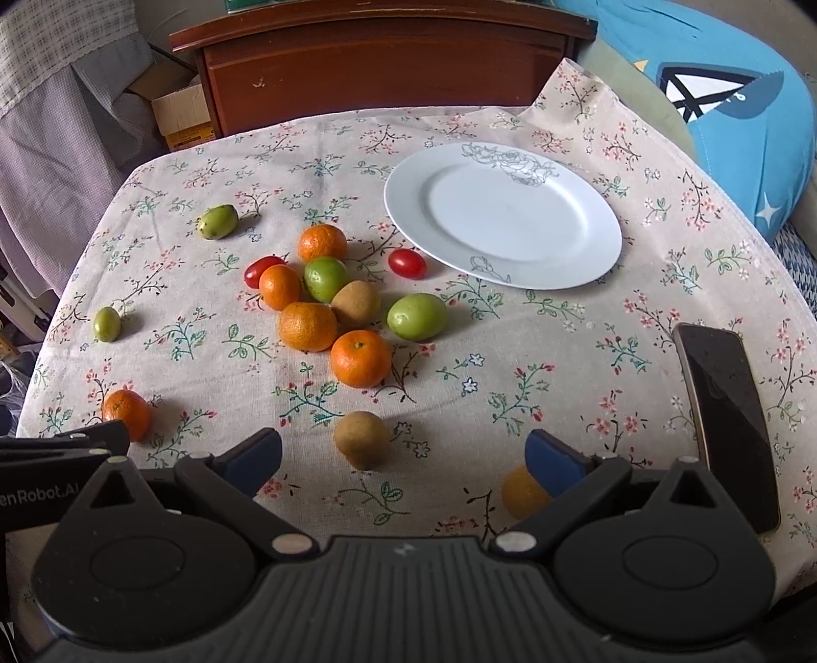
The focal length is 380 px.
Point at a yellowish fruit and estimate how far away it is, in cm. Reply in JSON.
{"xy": [356, 307], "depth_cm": 21.8}
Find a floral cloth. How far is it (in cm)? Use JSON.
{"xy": [582, 364], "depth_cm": 21.8}
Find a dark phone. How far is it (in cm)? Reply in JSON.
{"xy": [727, 410], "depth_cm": 18.5}
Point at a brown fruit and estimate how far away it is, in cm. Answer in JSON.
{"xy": [523, 495], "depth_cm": 15.7}
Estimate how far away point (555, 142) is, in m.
0.38
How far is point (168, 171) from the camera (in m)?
0.36
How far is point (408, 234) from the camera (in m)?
0.26
